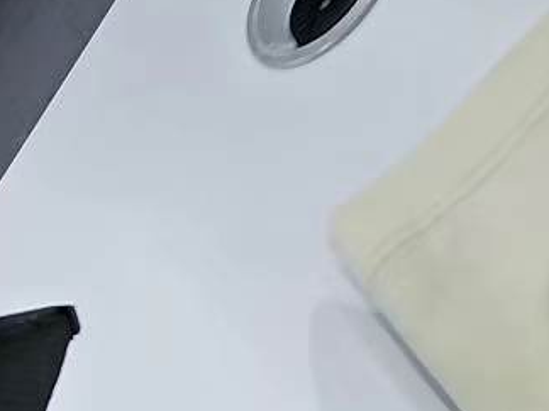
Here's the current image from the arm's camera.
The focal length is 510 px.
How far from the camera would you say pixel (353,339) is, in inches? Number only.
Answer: 5.1
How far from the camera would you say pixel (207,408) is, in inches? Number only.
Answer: 6.4
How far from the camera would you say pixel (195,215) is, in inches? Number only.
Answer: 8.5
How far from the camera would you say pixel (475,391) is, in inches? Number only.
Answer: 3.8
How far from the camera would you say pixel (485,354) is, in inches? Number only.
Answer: 3.9
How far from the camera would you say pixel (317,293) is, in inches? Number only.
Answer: 5.8
